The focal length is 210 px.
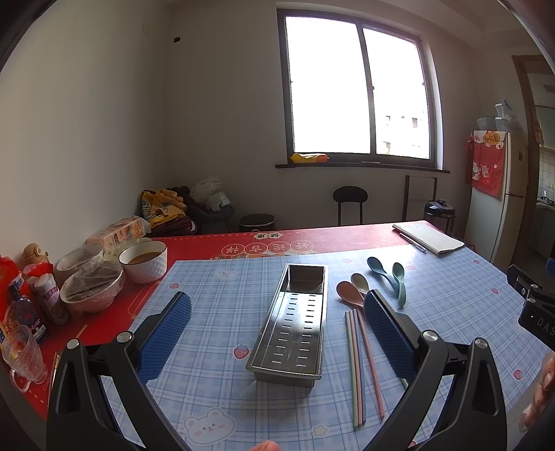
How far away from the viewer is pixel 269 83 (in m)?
1.223

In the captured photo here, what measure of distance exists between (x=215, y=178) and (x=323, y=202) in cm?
76.2

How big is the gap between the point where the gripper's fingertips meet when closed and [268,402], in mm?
209

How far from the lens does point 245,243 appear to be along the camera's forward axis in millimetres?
714

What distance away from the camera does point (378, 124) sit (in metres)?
1.453

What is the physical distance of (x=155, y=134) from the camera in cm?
114.0

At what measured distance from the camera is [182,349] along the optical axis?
298 mm

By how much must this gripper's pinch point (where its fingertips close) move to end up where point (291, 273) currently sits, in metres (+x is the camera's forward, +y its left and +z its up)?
(0.357, -0.037, -0.064)

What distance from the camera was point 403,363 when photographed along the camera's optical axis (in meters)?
0.062

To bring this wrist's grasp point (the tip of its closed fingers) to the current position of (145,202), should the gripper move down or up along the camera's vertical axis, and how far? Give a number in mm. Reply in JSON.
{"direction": "up", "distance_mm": 188}

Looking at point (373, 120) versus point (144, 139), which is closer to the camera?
point (144, 139)

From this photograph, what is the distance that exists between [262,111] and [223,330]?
1.363m

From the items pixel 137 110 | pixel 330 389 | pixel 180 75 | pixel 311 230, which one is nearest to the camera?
pixel 330 389

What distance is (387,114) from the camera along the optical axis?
1.425 m

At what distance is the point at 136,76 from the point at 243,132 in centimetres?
82.7

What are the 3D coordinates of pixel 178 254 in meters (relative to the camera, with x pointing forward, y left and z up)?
(0.653, 0.324, -0.077)

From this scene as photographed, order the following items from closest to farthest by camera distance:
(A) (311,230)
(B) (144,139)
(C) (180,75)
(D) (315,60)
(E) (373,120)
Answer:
(A) (311,230), (B) (144,139), (C) (180,75), (D) (315,60), (E) (373,120)

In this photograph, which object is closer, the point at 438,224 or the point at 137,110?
the point at 137,110

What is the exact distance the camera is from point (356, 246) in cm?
64.0

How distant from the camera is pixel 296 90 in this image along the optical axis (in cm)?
135.2

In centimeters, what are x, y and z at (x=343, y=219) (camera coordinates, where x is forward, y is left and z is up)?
(150.7, -49.0, 8.2)

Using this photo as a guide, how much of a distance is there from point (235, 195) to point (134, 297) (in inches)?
43.78

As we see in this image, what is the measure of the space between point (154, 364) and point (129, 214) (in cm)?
109.7

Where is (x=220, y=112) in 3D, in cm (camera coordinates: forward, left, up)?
(127.2, 38.1, 81.0)

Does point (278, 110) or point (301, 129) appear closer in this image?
point (278, 110)

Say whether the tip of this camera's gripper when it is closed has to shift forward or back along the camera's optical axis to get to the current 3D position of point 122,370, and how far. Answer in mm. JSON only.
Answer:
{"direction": "back", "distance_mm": 85}

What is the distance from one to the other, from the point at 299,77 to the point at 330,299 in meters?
1.580
